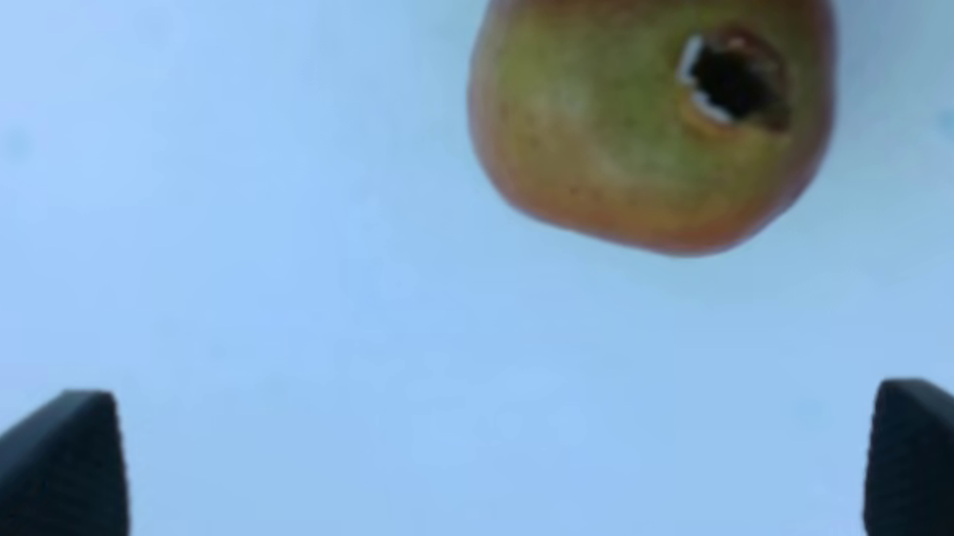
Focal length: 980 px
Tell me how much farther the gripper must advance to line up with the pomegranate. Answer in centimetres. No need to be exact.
7 cm.

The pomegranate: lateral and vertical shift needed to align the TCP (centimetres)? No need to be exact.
Right 3 cm / up 2 cm.

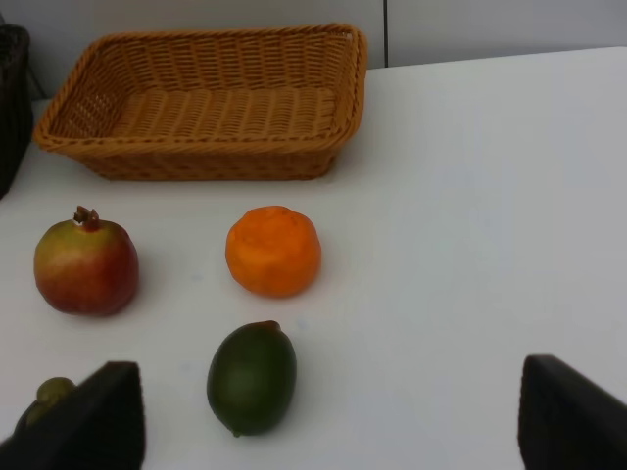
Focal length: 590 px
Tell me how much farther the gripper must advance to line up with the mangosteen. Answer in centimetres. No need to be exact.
20 cm.

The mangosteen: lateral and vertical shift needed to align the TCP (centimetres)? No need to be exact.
Left 17 cm / down 15 cm.

